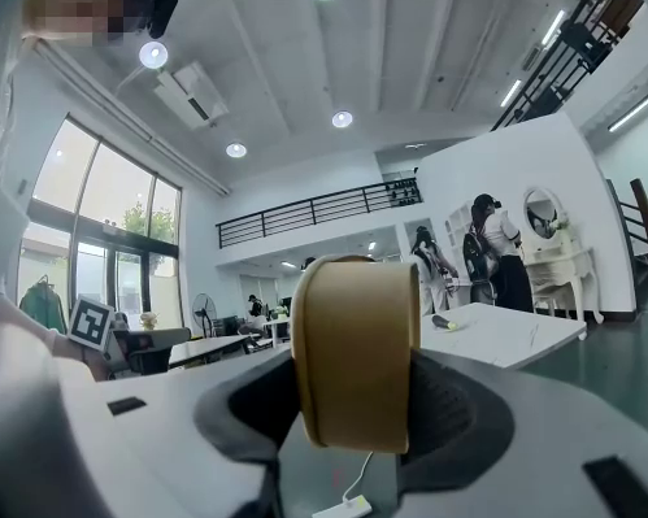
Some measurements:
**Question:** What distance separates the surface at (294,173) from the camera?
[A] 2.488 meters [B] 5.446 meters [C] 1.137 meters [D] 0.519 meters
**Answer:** B

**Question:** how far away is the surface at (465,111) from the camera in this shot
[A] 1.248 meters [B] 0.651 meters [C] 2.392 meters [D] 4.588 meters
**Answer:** D

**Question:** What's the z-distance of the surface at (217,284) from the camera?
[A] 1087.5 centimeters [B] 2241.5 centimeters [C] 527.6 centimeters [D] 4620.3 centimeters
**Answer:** C

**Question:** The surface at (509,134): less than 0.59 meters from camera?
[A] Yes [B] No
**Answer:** B

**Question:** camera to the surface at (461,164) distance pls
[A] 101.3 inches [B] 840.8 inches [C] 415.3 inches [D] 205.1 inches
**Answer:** A

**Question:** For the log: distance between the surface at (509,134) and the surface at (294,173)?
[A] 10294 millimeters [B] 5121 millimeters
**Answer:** B

